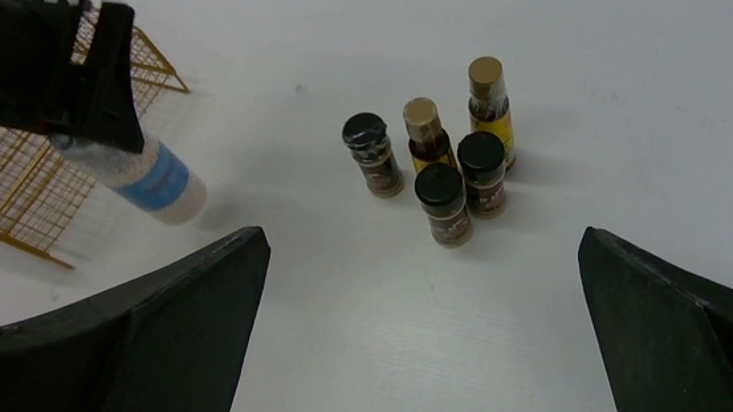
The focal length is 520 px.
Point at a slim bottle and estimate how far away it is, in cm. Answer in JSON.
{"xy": [428, 139], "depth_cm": 43.3}
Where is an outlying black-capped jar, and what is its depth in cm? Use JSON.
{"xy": [440, 190], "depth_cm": 43.4}
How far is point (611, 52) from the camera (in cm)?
60.2
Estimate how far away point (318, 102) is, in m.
0.634
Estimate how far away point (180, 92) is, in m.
0.681
